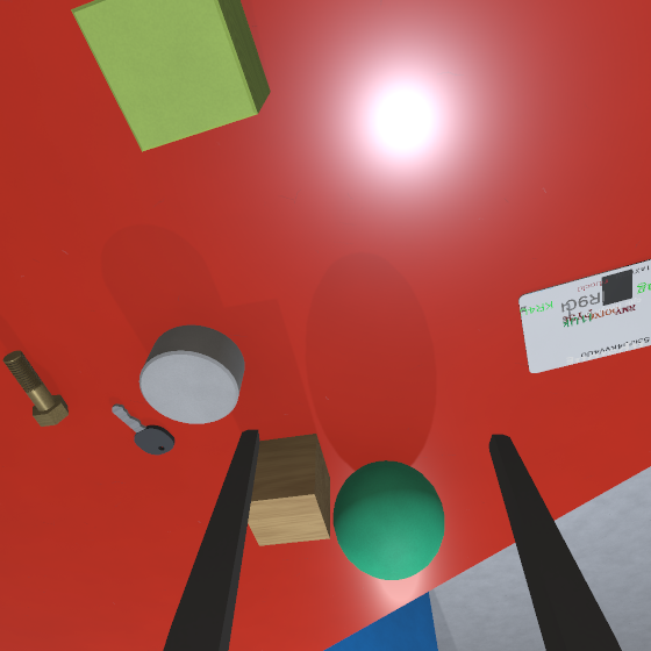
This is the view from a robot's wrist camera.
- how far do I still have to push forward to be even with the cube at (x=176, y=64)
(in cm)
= 9.0
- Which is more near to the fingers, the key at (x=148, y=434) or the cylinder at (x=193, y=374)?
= cylinder
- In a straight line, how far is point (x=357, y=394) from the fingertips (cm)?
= 16.9
